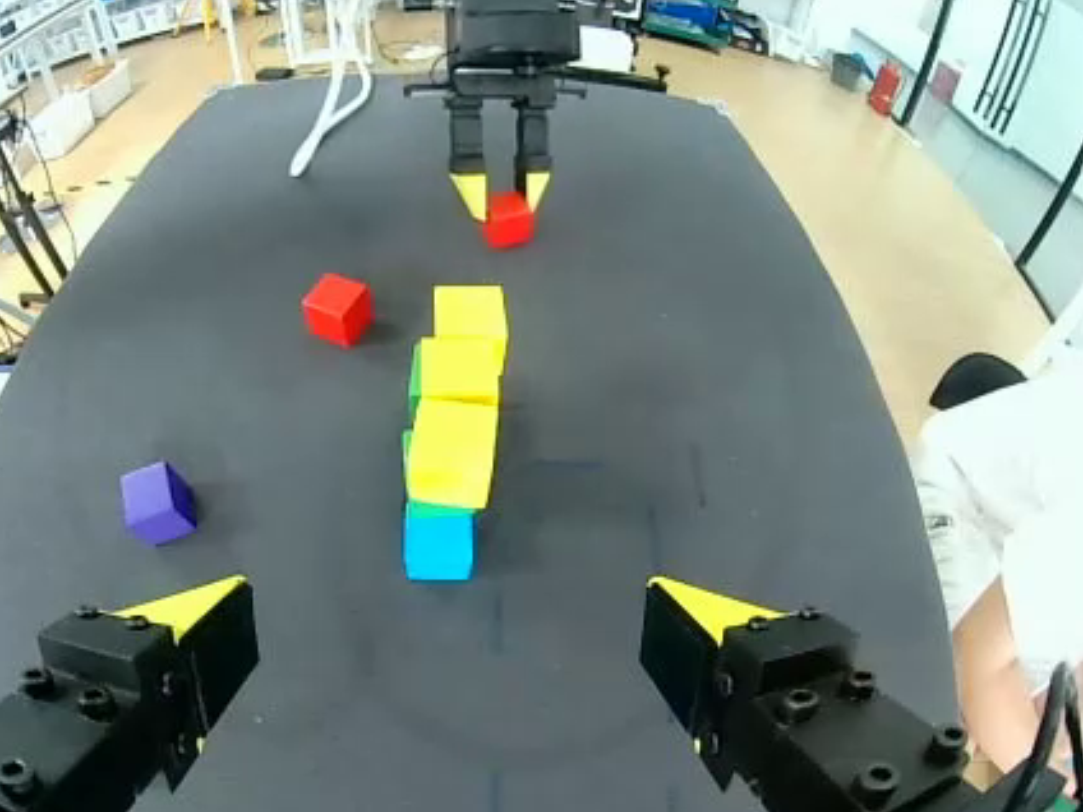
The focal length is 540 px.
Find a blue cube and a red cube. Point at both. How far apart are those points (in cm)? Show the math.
Blue cube: pixel (438, 532), depth ≈ 23.5 cm
Red cube: pixel (340, 302), depth ≈ 31.6 cm
Gap across the image ≈ 13.3 cm
Depth gap = 31.6 - 23.5 = 8.1 cm
Distance = √(gap across the image² + depth gap²) = √(13.3² + 8.1²) = 15.6 cm
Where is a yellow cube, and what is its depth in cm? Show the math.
Pixel: (455, 435)
Edge pixels: (444, 503), (457, 402)
Apparent size = √((457 - 444)² + (503 - 402)²) = 102 px
Actual size ≈ 3.8 cm
Depth = focal length · actual size / apparent size = 540 · 3.8 / 102 = 20.1 cm
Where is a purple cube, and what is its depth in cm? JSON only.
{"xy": [159, 506], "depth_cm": 23.3}
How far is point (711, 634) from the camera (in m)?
0.074
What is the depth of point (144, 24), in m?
2.951
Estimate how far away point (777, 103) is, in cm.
255.8
